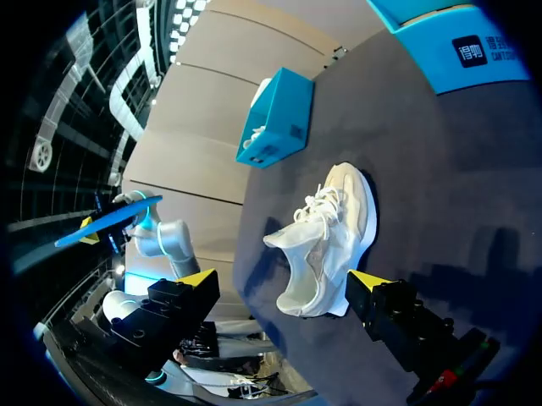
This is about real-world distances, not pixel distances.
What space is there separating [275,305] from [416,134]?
1.866ft

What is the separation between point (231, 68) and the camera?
1.53 metres

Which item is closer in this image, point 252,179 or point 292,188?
point 292,188

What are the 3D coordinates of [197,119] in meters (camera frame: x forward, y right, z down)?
(1.594, -0.916, -0.953)

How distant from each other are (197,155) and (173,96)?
779mm

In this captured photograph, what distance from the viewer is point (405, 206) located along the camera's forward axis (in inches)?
8.99

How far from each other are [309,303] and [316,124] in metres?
0.48

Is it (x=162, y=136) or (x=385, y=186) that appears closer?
(x=385, y=186)

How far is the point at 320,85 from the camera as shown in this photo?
507mm

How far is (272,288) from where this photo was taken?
53.7cm

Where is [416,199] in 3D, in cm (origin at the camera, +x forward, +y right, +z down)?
(21.3, 20.0, -1.3)

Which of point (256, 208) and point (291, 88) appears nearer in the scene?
point (291, 88)

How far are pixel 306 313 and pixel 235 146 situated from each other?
6.251 ft

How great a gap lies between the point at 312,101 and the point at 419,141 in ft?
1.44

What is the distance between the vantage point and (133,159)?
127.3cm

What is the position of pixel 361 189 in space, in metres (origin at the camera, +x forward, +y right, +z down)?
(0.267, 0.126, -0.031)

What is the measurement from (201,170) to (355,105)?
5.325ft

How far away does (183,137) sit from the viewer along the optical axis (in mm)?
1583

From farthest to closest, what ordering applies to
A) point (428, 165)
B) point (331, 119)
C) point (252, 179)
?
point (252, 179) > point (331, 119) > point (428, 165)

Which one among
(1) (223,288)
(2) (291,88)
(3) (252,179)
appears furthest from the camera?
(1) (223,288)

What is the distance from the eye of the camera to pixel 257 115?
0.83m

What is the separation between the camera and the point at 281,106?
486 mm

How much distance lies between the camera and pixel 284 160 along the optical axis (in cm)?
65.0
